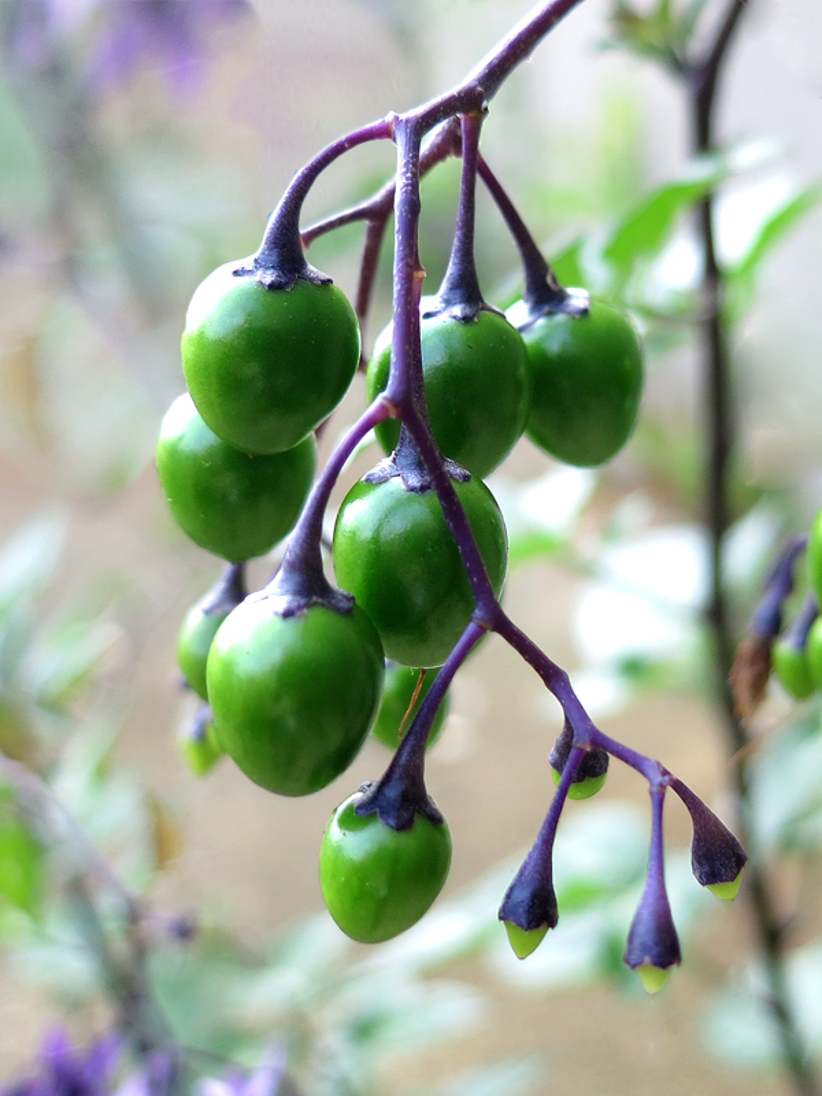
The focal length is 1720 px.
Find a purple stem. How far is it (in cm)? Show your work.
Position in the image: (411, 750)
Edge pixels: (387, 821), (471, 621)
Size in the image = sqrt((471 - 387)^2 + (821 - 621)^2) = 217 px
Real size ≈ 1.2 cm
Depth = focal length * real size / size in the image = 1720 * 1.2 / 217 = 9.5 cm
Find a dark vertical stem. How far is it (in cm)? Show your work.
Position in the image: (465, 229)
Edge pixels: (466, 317), (471, 114)
Size in the image = sqrt((471 - 466)^2 + (317 - 114)^2) = 203 px
Real size ≈ 1.2 cm
Depth = focal length * real size / size in the image = 1720 * 1.2 / 203 = 10.2 cm
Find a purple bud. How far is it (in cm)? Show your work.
Position in the image: (654, 914)
Edge pixels: (651, 991), (656, 788)
Size in the image = sqrt((656 - 651)^2 + (991 - 788)^2) = 203 px
Real size ≈ 1.0 cm
Depth = focal length * real size / size in the image = 1720 * 1.0 / 203 = 8.5 cm
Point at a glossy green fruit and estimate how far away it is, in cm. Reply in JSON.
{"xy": [293, 692], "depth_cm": 9.2}
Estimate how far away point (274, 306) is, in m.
0.10
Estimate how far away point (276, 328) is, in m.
0.10
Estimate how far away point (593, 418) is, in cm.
11.5
